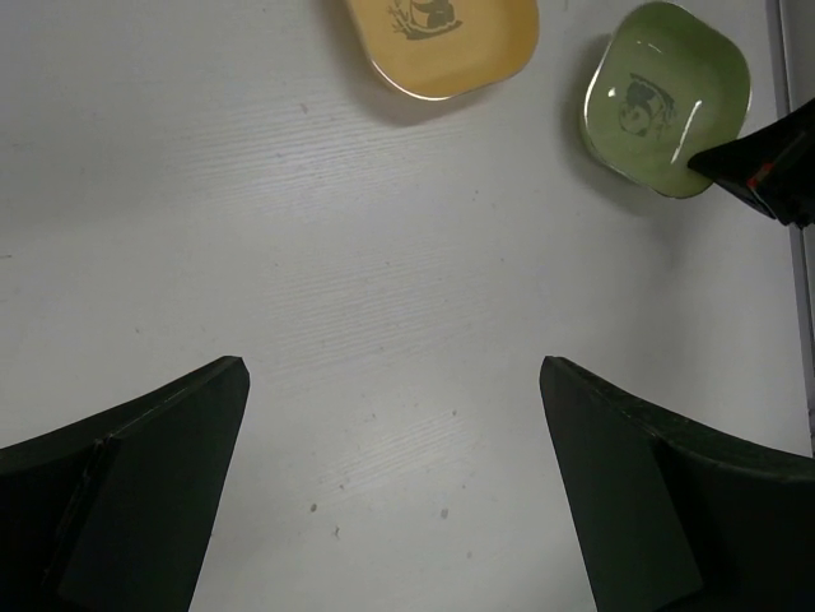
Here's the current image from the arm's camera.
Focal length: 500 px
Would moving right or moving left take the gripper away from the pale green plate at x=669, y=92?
Left
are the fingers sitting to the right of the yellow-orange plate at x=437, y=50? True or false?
False
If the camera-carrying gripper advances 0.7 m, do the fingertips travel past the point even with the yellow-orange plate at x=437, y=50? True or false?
True
